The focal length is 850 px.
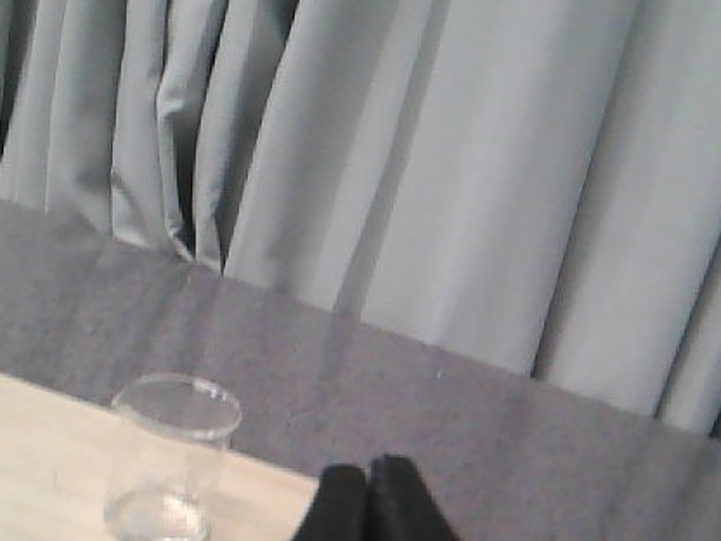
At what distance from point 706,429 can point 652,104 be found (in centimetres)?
28.5

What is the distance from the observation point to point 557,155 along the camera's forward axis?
27.71 inches

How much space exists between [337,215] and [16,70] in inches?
12.95

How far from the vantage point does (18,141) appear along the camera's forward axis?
2.615 ft

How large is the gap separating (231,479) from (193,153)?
1.328 feet

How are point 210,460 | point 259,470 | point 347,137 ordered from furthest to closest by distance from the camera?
point 347,137, point 259,470, point 210,460

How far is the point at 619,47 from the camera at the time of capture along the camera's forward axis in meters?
0.69

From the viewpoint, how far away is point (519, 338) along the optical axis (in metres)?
0.75

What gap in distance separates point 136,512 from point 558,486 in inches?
12.07

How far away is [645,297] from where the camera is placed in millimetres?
718

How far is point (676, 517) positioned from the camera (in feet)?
1.88

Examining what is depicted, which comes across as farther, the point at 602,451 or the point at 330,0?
the point at 330,0

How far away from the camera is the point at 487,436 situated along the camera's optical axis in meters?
0.61

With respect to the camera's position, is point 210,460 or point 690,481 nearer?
point 210,460

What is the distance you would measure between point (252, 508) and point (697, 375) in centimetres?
46.6

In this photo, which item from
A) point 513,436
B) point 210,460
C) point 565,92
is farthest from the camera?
point 565,92

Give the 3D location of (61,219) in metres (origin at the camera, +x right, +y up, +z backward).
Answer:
(-0.278, 0.047, -0.799)

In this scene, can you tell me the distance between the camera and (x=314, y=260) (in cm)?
79.2

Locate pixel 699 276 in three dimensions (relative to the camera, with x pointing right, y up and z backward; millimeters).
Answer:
(282, -5, -704)

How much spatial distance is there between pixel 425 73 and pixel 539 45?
11.2 cm

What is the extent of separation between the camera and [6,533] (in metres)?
0.34

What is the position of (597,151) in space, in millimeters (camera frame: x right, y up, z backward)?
(202, 101, -724)

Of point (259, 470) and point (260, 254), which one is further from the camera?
point (260, 254)
